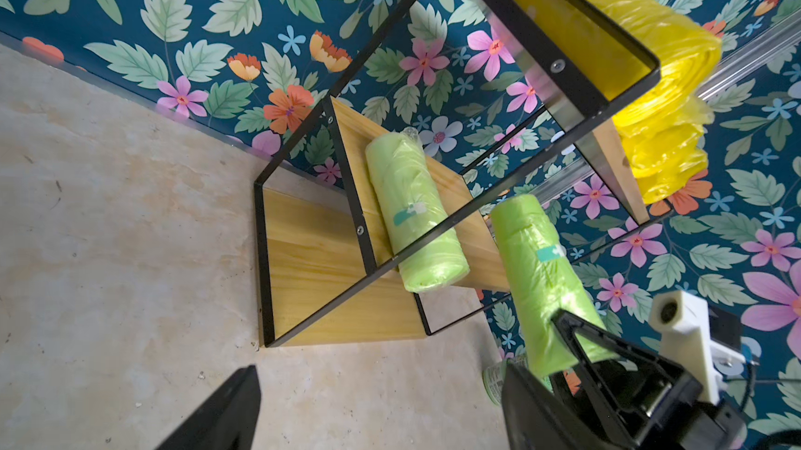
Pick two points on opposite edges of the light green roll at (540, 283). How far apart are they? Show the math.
Physical span ≈ 5.1 cm
Edges: (511, 291), (576, 275)
Apparent span = sqrt((576 - 511)^2 + (291 - 275)^2) = 67 px
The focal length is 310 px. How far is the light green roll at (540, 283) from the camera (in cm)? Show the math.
Distance from the camera = focal length * physical span / apparent span = 310 * 5.1 / 67 = 23.6 cm
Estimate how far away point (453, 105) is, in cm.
53.7
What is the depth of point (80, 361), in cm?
22.7
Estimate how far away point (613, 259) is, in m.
0.67
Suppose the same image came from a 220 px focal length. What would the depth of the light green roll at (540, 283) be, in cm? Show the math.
Distance from the camera = focal length * physical span / apparent span = 220 * 5.1 / 67 = 16.7 cm
